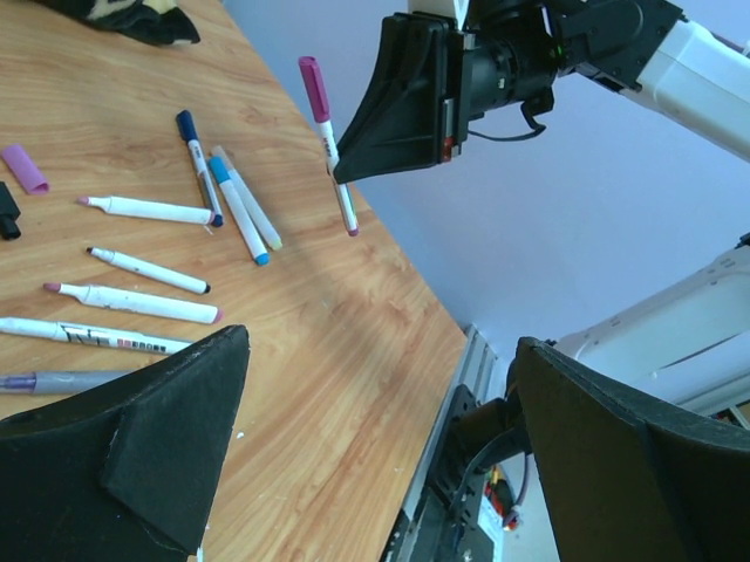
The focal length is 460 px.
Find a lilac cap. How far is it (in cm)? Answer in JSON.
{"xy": [308, 64], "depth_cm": 29.2}
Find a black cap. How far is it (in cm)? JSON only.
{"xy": [8, 210], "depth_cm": 25.0}
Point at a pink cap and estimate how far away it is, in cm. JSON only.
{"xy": [32, 180], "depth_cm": 27.7}
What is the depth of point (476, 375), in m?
0.688
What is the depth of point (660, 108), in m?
0.360
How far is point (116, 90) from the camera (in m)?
0.400
